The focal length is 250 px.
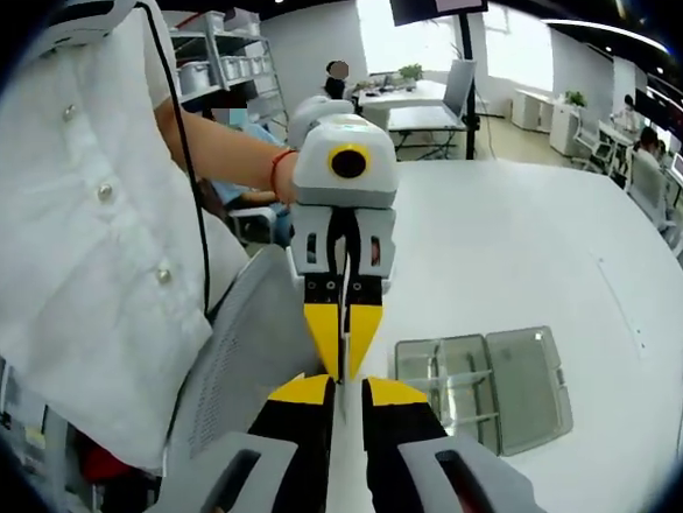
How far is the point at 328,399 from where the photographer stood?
0.269 ft

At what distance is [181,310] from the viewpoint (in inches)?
6.70

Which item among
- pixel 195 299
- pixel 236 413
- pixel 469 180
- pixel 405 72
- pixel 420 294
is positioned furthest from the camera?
pixel 405 72

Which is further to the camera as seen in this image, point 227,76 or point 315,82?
point 315,82

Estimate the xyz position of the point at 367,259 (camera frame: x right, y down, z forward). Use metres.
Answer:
(0.018, 0.002, 0.166)

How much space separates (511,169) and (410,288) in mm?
597

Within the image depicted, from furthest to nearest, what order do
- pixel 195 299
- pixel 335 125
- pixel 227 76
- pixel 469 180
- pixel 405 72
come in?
pixel 405 72
pixel 227 76
pixel 469 180
pixel 195 299
pixel 335 125

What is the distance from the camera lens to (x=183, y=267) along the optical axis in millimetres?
182

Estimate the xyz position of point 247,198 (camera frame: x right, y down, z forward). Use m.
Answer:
(-0.433, -0.269, 1.063)

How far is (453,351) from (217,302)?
29.7 cm

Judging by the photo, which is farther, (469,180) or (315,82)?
(315,82)

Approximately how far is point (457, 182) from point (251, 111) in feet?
9.01

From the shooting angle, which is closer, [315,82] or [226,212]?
[226,212]

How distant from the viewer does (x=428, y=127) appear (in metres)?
0.69

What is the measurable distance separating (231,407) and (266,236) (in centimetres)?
99.8

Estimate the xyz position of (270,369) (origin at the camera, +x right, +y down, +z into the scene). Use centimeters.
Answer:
(-8.7, 13.6, 27.0)

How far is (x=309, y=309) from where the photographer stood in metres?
0.15

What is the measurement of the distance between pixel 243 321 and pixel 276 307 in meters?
0.05

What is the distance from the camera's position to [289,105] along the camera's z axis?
3568 millimetres

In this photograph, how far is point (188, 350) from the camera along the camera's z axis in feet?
0.57

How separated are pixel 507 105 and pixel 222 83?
4725 mm

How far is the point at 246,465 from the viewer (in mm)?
45

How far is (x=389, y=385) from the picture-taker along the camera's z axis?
0.306 ft
